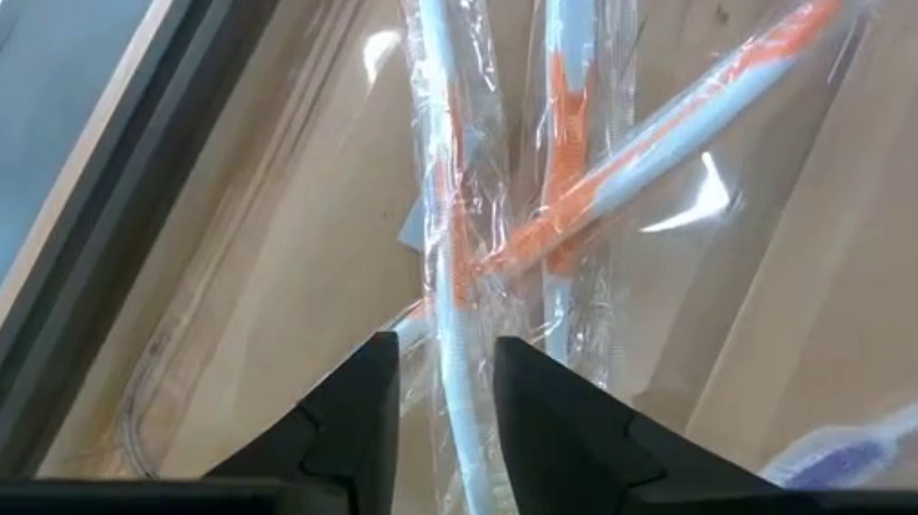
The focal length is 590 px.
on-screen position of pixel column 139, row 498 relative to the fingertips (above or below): below
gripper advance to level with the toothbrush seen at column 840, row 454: 2.0 cm
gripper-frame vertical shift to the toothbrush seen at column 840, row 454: 3.4 cm down
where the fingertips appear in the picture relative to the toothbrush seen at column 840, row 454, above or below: above
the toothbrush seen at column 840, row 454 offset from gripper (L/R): 9.7 cm right
